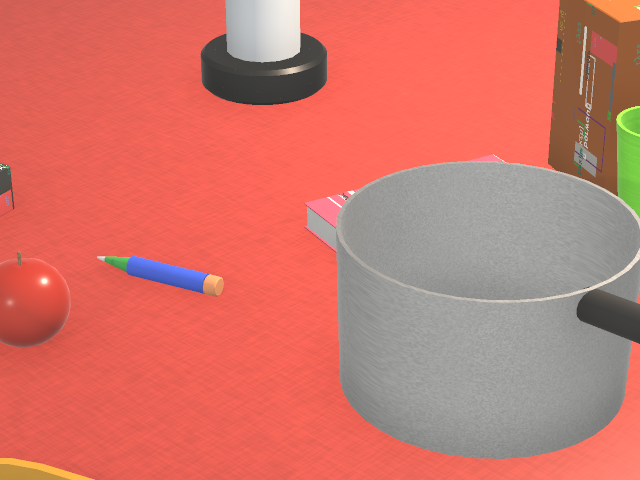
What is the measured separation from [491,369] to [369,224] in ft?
0.568

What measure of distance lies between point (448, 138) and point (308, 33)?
0.986ft

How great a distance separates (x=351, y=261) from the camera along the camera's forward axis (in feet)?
3.262

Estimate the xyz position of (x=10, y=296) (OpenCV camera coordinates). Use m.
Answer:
(-0.211, 0.038, 1.081)

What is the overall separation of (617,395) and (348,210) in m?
0.214

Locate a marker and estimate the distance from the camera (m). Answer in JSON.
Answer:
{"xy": [167, 274], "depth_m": 1.186}

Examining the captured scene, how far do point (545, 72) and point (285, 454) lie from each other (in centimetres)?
69.4

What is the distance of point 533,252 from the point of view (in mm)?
1135

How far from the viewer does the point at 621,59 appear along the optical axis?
124.6 centimetres

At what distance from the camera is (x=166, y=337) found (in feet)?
3.700

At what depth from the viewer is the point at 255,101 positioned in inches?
58.94

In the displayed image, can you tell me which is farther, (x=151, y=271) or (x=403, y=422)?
(x=151, y=271)

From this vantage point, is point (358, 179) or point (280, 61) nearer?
point (358, 179)

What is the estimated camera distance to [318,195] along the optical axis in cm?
133.1

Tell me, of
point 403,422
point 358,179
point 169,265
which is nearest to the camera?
point 403,422

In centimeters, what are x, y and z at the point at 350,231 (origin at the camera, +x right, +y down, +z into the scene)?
(2.1, -0.6, 107.0)

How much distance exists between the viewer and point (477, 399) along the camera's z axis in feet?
3.202

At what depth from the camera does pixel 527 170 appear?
1110 millimetres
